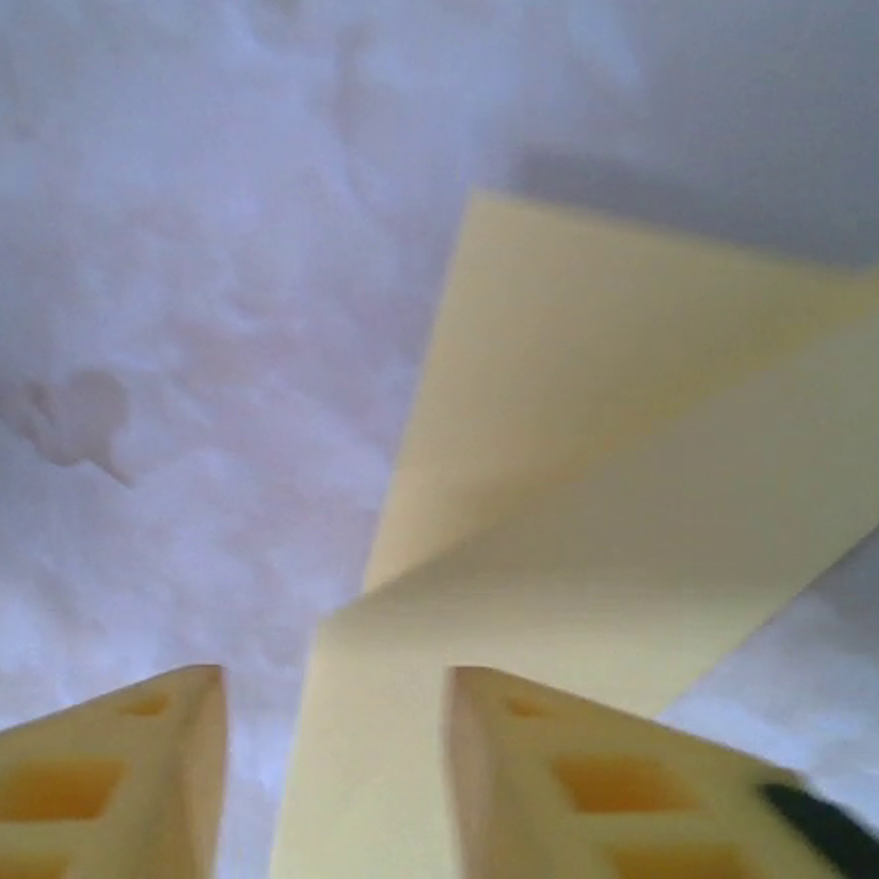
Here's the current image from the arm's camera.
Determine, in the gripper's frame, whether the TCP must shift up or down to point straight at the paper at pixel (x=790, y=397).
up
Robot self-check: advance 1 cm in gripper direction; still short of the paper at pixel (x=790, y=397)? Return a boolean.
true
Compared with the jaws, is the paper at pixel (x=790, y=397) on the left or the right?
right
